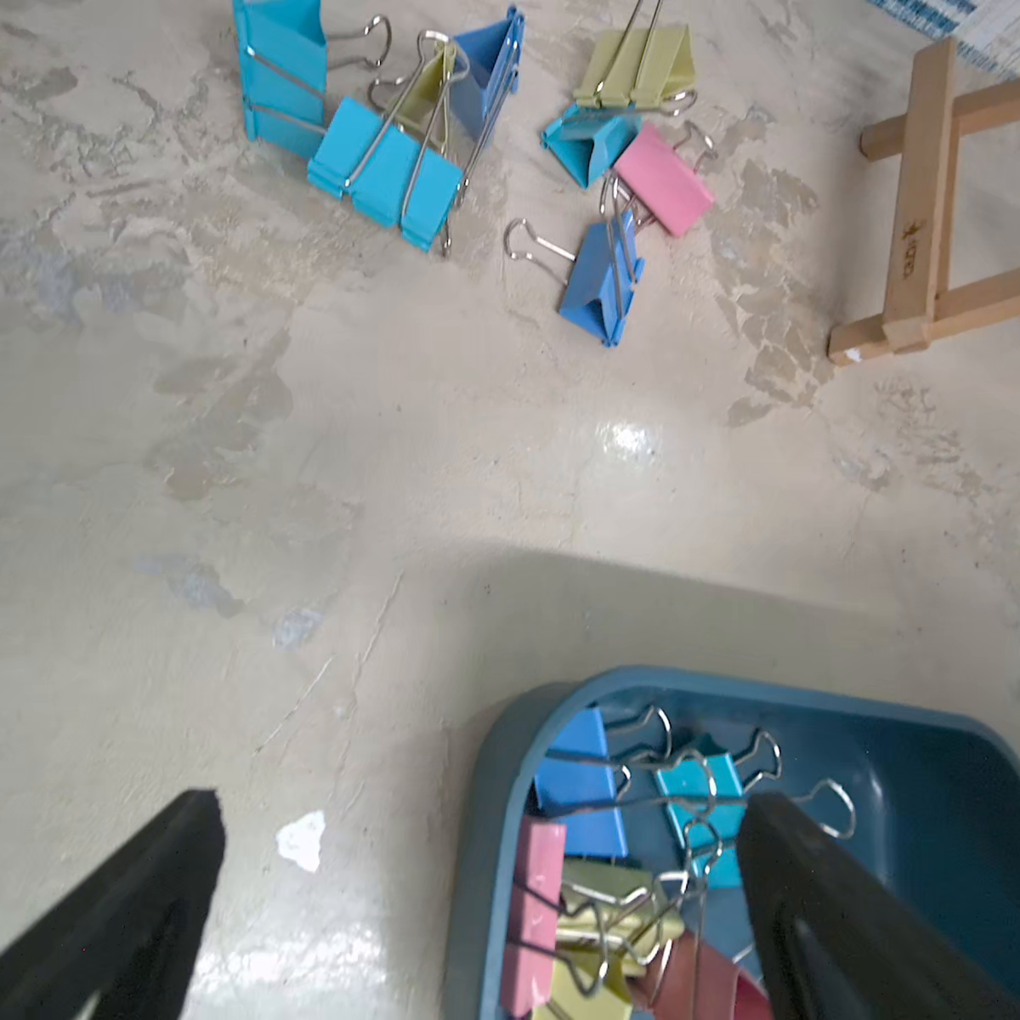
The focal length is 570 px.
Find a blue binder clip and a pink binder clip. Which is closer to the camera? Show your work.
Blue binder clip: at (273, 93), depth ≈ 21.7 cm
Pink binder clip: at (664, 182), depth ≈ 28.6 cm
Comparison: 21.7 < 28.6
Answer: blue binder clip
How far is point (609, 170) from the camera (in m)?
0.30
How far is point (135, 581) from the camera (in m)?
0.19
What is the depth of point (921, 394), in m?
0.35
